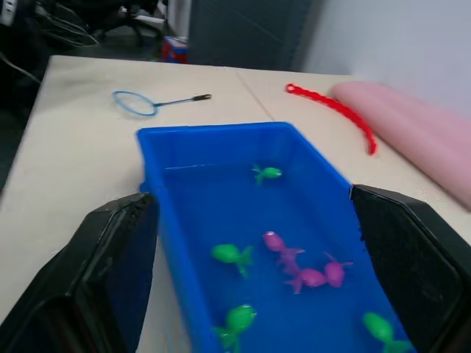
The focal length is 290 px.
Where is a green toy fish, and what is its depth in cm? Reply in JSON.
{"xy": [270, 173], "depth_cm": 36.6}
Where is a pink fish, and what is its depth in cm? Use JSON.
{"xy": [334, 271], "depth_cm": 25.8}
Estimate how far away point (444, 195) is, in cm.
46.1
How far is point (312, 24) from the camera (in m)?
0.95
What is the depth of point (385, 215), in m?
0.08
